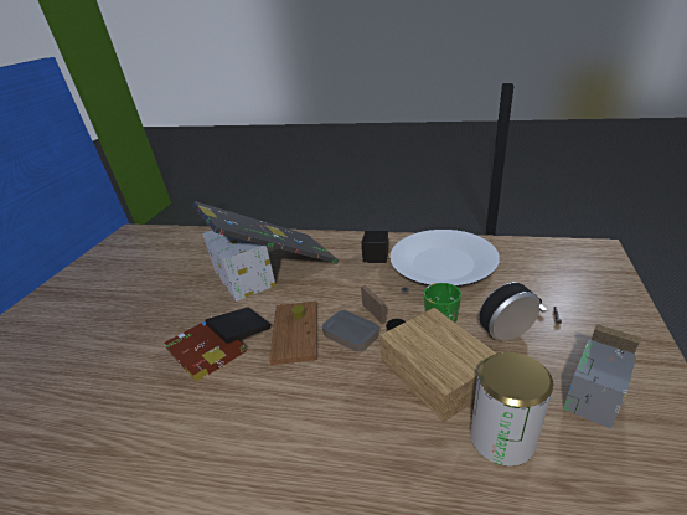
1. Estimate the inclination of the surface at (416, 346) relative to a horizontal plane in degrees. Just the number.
0
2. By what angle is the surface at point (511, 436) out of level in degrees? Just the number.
90
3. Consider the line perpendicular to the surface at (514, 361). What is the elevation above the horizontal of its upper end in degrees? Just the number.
90
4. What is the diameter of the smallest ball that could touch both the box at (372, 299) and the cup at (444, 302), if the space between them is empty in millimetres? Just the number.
61
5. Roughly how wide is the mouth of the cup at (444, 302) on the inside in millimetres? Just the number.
53
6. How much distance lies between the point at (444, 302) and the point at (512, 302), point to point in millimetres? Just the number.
137
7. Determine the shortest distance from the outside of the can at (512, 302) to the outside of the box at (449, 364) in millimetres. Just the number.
40
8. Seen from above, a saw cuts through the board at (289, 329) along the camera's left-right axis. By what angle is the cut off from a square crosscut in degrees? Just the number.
1
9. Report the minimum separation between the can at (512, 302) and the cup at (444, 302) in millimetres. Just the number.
38
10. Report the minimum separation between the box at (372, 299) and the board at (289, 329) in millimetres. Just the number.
77
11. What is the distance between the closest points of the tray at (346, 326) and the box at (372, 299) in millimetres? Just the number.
17
